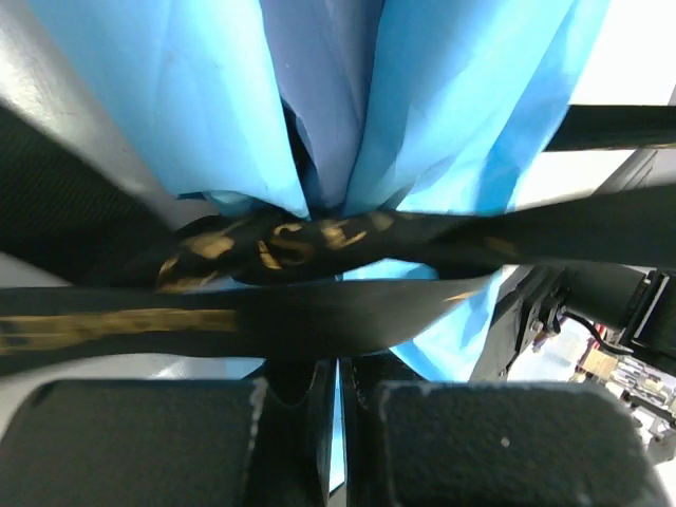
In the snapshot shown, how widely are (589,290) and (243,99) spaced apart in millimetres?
427

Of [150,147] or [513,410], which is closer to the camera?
[513,410]

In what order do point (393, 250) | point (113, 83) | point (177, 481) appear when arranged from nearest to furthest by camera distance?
1. point (177, 481)
2. point (113, 83)
3. point (393, 250)

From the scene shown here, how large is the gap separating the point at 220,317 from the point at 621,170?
532 mm

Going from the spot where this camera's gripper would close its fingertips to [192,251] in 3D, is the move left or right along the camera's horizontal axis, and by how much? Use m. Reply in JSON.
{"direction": "left", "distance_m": 0.025}

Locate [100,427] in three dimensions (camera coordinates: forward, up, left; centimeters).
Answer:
(3.2, -1.3, 1.8)

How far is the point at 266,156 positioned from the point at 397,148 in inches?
1.15

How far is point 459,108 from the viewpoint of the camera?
3.45 inches

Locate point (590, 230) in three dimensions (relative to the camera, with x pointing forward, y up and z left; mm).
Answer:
(71, 5, -43)

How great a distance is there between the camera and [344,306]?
0.238ft

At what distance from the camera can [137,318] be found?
70 millimetres

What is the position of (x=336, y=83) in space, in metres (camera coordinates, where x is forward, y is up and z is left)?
(0.083, 0.036, 0.001)

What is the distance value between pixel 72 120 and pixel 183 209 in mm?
31

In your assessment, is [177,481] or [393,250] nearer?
[177,481]

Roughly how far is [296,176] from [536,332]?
1.361ft

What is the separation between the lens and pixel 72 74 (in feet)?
0.251

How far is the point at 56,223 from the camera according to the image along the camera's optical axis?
85 mm

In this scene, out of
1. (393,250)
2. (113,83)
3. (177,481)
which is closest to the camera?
(177,481)

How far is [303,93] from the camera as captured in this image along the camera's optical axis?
0.080 metres

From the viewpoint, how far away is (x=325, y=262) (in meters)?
0.082

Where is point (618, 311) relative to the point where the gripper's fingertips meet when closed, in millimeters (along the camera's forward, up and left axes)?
(234, -30, -262)

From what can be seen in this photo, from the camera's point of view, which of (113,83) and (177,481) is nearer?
(177,481)

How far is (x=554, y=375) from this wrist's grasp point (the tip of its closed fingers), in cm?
64.6

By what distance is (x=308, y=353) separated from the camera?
77mm

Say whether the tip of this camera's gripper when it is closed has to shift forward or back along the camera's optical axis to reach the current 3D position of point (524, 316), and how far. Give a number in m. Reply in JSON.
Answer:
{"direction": "forward", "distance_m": 0.227}

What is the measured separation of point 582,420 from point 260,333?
0.053m

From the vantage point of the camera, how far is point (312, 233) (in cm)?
8.2
